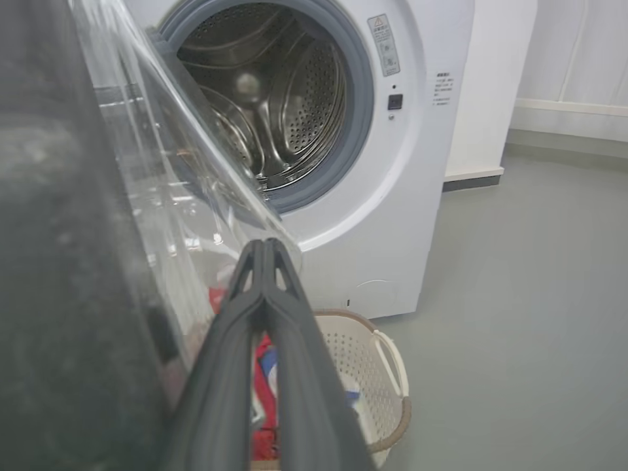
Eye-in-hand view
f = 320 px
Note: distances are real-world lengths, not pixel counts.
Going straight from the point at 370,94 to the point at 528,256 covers 75.4 cm.
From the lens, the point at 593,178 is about 139.9 cm away.
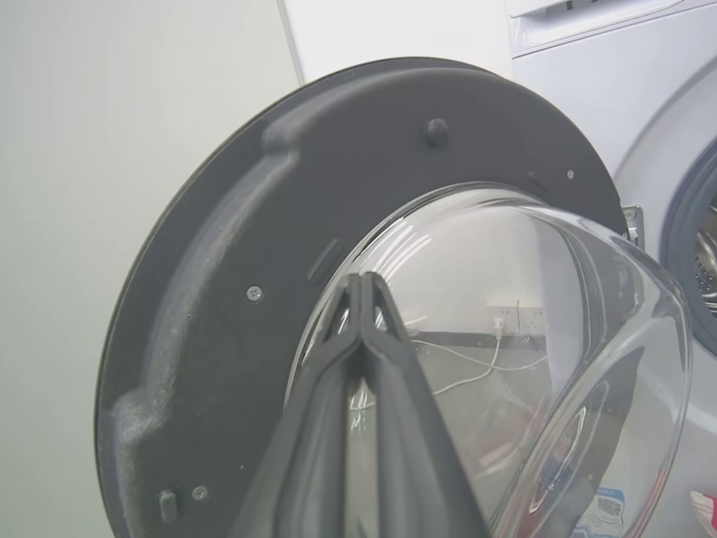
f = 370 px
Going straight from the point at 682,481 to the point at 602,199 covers 40.9 cm.
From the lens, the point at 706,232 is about 36.2 cm away.
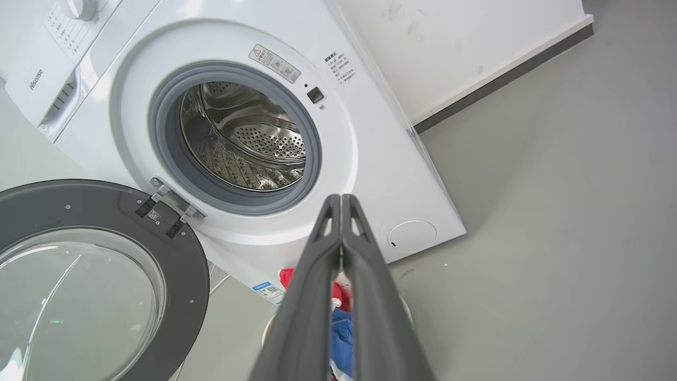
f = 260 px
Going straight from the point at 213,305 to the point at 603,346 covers 127.3 cm.
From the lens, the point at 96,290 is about 47.2 cm away.
